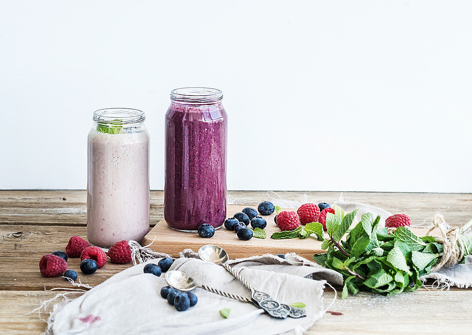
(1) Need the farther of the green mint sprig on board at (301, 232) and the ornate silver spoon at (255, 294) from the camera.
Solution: the green mint sprig on board
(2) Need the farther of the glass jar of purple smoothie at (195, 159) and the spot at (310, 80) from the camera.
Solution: the spot at (310, 80)
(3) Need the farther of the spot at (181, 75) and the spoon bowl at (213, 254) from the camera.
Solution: the spot at (181, 75)
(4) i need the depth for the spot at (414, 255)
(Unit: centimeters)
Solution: ~64.7 centimeters
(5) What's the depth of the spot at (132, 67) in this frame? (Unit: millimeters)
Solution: ~964 millimeters
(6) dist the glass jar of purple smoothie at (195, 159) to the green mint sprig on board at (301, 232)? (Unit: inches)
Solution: ~5.0 inches
